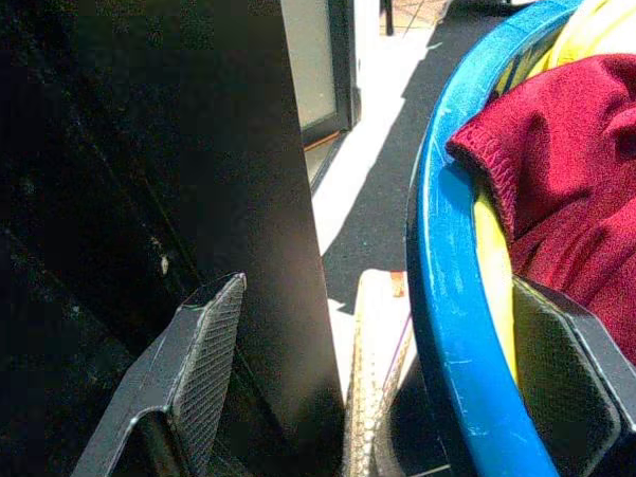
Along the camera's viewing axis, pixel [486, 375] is 80 millimeters out.
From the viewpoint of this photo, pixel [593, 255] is 118 millimeters away.
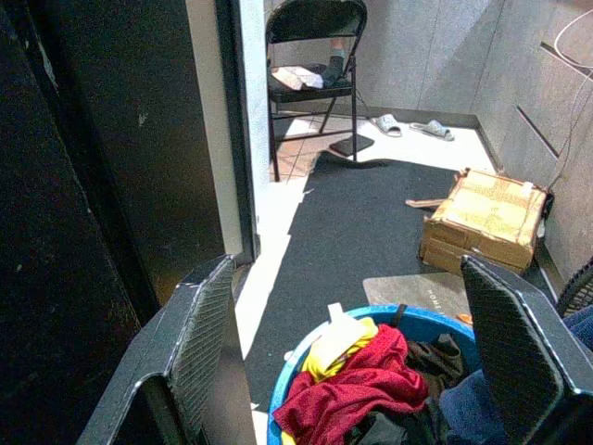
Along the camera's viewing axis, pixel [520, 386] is 78 millimeters out.
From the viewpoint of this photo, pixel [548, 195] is 1243 millimeters away.
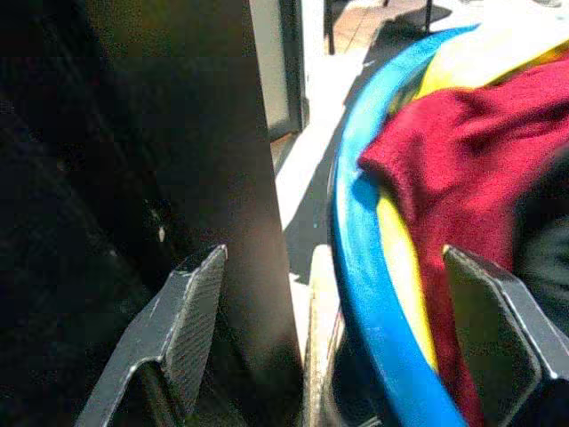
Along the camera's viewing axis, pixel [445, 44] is 199 millimeters out.
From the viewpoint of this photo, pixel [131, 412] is 65 millimeters away.
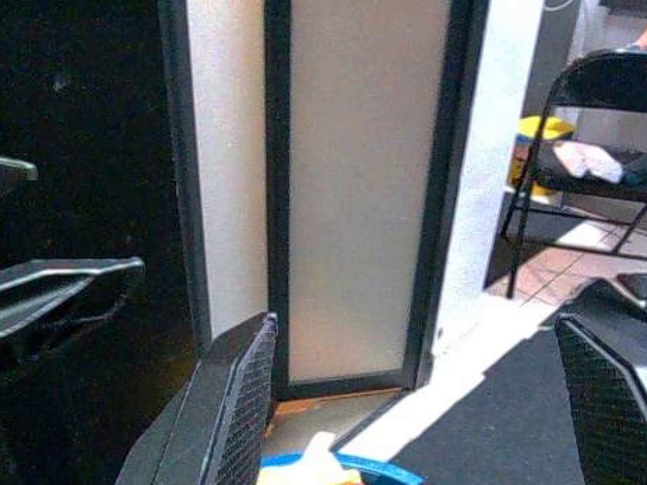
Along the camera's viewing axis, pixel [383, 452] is 1137 millimeters out.
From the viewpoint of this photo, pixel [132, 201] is 355 millimeters away.
